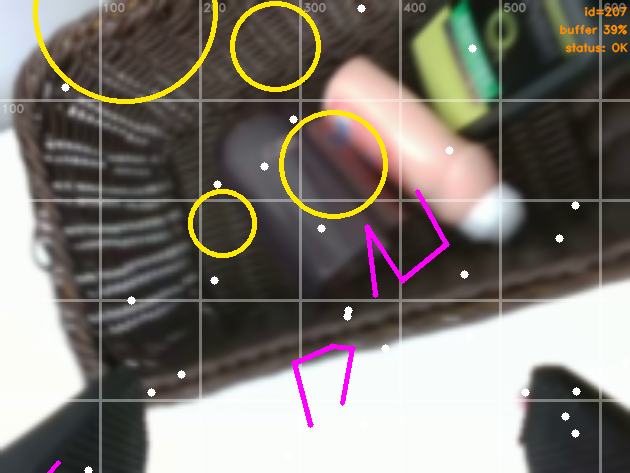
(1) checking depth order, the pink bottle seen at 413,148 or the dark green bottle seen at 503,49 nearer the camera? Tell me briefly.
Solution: The dark green bottle.
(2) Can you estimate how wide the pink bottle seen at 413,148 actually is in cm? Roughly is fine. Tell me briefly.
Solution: About 4 cm across.
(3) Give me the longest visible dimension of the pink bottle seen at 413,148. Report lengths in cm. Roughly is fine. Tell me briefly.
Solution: Maybe 12 cm.
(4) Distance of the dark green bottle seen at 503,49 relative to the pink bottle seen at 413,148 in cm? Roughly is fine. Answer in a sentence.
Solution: That's roughly 6 cm.
